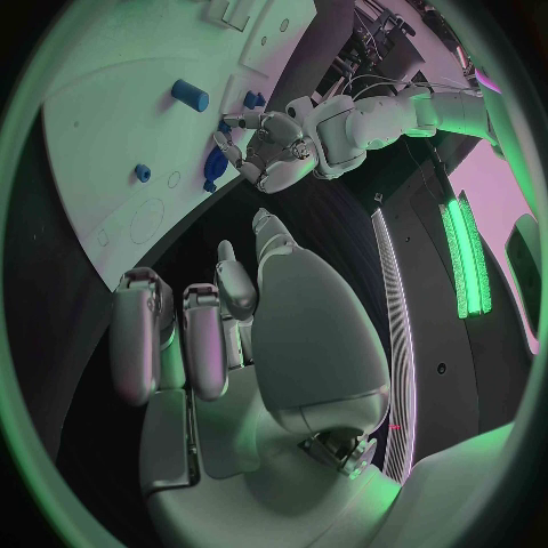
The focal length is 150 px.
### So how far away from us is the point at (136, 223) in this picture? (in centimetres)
15.3 centimetres.

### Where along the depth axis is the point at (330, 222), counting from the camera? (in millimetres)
The depth is 1434 millimetres.

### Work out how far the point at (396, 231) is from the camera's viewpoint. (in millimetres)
2169 millimetres or so.

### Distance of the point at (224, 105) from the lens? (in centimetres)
Estimated at 16.7 centimetres.

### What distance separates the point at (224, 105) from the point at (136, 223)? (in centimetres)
Looks like 18.0 centimetres.

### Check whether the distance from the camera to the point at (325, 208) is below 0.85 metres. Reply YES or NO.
NO

